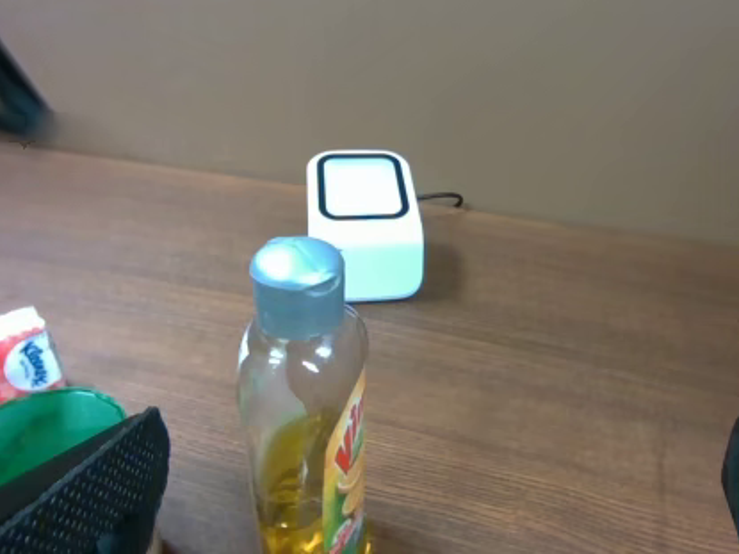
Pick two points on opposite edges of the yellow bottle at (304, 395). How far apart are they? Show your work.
Real span ~ 4.3 cm
Edges: (239, 397), (362, 394)
Span in pixels = sqrt((362 - 239)**2 + (397 - 394)**2) = 123 px
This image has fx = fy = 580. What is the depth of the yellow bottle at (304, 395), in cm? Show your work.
Depth = focal length * real span / span in pixels = 580 * 4.3 / 123 = 20.3 cm
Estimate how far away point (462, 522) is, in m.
0.289
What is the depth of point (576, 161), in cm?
60.0
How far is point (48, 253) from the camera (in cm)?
49.9
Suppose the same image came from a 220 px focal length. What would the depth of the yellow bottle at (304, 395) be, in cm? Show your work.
Depth = focal length * real span / span in pixels = 220 * 4.3 / 123 = 7.7 cm
